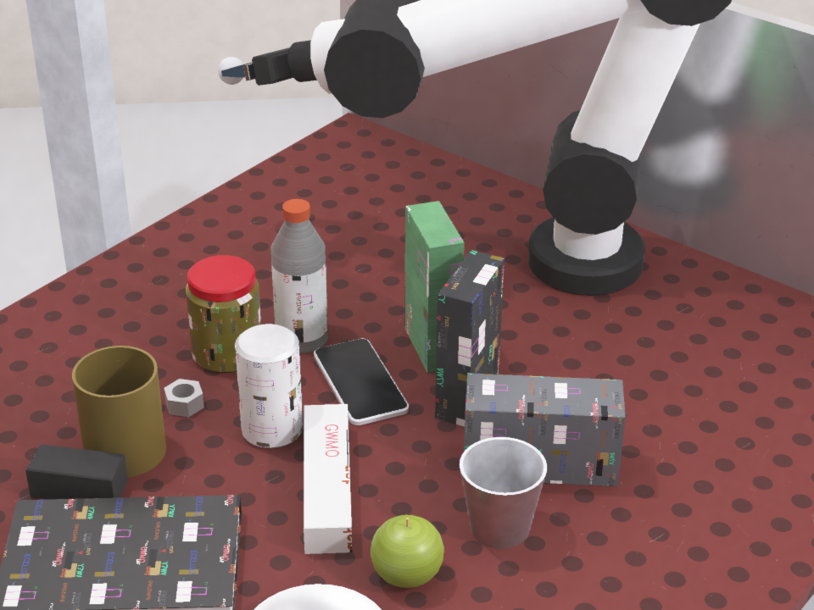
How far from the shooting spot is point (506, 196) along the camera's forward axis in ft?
6.741

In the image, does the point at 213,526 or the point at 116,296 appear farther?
the point at 116,296

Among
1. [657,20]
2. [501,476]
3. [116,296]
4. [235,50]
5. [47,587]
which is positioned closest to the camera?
[47,587]

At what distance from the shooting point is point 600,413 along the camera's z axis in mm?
1534

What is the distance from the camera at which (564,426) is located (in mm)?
1542

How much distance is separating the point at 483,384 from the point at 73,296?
0.570m

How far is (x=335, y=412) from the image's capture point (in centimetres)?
162.5

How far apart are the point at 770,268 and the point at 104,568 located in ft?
2.973

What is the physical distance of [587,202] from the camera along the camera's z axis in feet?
5.904

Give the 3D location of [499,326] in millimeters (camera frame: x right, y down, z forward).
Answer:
(102, 24, 1679)

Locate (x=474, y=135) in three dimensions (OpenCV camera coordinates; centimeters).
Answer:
(9.3, -23.3, 210.6)

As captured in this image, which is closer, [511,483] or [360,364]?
[511,483]

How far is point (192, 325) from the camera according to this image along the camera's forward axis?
5.624 feet

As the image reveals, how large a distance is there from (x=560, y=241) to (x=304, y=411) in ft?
1.419

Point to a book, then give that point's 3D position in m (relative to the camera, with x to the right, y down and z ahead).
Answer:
(122, 554), at (-0.272, 0.239, 1.465)

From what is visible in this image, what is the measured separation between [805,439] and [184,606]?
690 millimetres

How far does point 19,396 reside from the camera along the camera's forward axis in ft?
5.582

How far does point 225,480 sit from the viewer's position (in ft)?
5.212

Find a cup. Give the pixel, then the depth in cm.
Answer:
(503, 475), 153.6 cm
